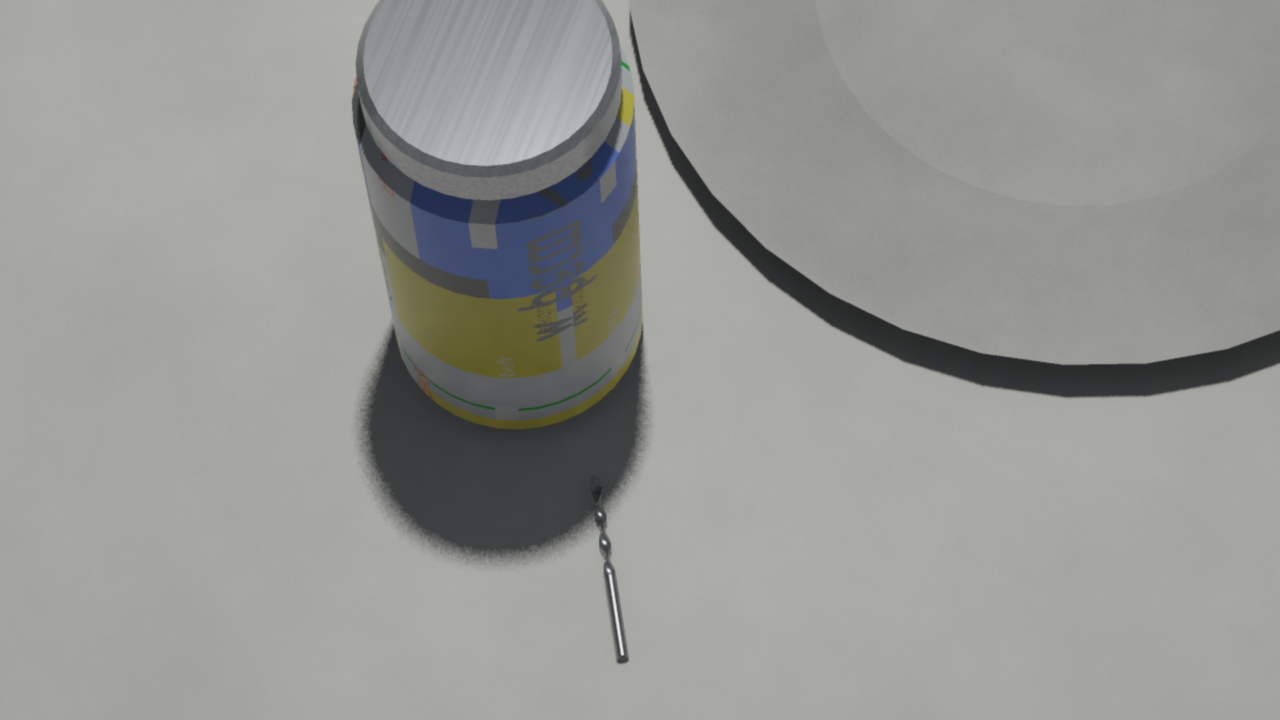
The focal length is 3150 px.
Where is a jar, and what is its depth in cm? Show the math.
Pixel: (503, 200)
Edge pixels: (372, 217), (638, 207)
Apparent span = √((638 - 372)² + (217 - 207)²) = 266 px
Actual span ≈ 6.6 cm
Depth = focal length × actual span / apparent span = 3150 × 6.6 / 266 = 78.2 cm
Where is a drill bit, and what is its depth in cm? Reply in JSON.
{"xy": [609, 574], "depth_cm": 83.1}
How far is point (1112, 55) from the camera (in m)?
0.896
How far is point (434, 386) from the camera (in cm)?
84.0
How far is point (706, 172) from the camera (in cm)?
87.0
